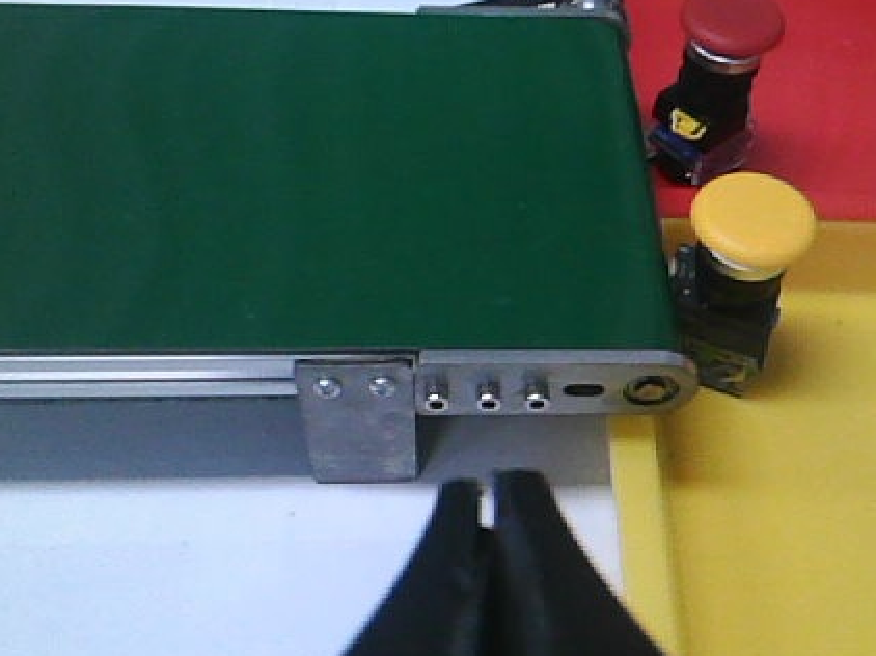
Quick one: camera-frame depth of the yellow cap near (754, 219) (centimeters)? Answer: Roughly 31.1 centimeters.
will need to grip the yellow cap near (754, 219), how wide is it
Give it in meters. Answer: Roughly 0.036 meters.
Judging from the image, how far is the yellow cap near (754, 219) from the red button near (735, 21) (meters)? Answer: Roughly 0.095 meters.
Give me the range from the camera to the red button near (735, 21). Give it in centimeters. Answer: Roughly 37.0 centimeters.
